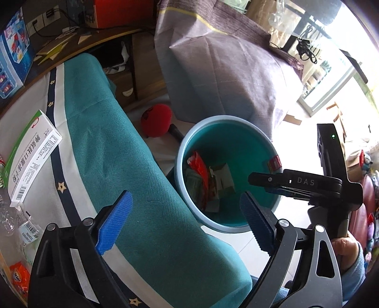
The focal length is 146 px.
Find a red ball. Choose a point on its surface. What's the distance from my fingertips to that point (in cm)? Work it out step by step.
Where the fingertips would meet: at (185, 191), depth ≈ 13.1 cm
Red ball: at (156, 121), depth ≈ 62.6 cm
Ahead = object depth − fingertip depth = 62.6 − 13.1 = 49.5 cm
Right of the fingertips ≈ -12.9 cm
Down from the fingertips ≈ -18.1 cm
Total distance = √(ahead² + right² + down²) = √(49.5² + (-12.9)² + (-18.1)²) = 54.3 cm
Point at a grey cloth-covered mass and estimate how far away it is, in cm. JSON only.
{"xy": [225, 61], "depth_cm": 31.5}
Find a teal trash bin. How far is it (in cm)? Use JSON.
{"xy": [246, 148], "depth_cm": 34.6}
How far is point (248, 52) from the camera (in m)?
0.34
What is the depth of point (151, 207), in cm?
15.7
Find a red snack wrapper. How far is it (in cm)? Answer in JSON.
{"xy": [200, 168], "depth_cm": 33.6}
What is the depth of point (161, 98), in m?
0.70
